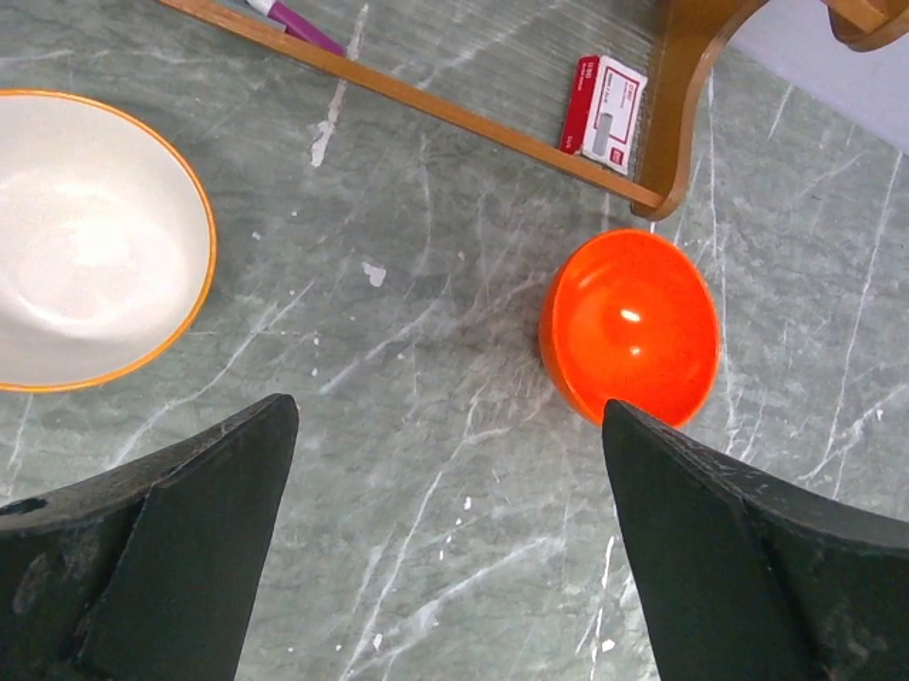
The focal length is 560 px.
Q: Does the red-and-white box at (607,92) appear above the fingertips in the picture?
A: yes
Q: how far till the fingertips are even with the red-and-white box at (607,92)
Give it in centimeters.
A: about 26.2 cm
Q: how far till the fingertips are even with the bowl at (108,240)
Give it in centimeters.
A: about 10.6 cm
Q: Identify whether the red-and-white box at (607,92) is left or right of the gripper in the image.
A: right
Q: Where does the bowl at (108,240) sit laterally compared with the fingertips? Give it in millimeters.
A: 153 mm to the left
